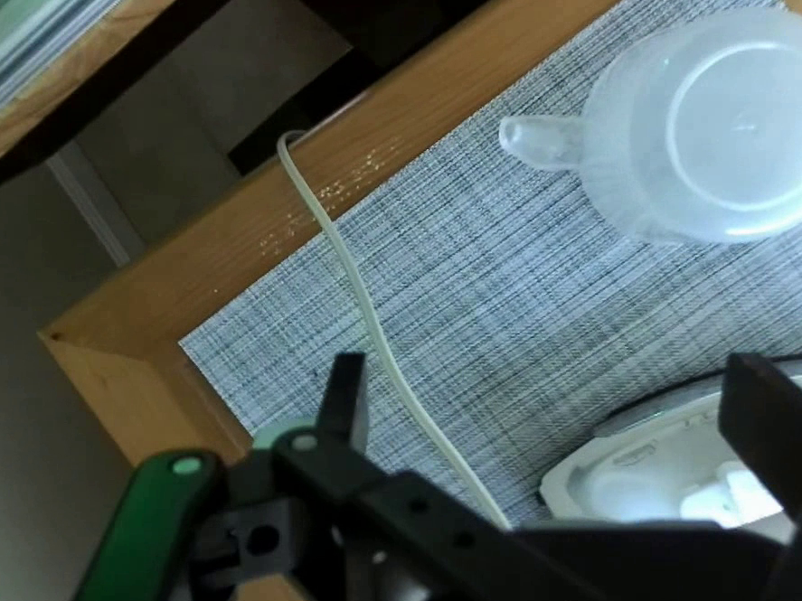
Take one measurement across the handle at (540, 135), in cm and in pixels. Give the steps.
Physical size ≈ 3.3 cm
Edge pixels: (540, 115), (540, 169)
Size in pixels = 169 - 115 = 54 px
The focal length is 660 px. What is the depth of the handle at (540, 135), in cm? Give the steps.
Depth = focal length · physical size / size in pixels = 660 · 3.3 / 54 = 40.3 cm
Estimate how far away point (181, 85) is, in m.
1.09
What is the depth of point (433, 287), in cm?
44.5
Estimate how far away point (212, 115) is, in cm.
109.2
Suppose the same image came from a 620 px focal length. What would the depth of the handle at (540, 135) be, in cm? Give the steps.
Depth = focal length · physical size / size in pixels = 620 · 3.3 / 54 = 37.9 cm
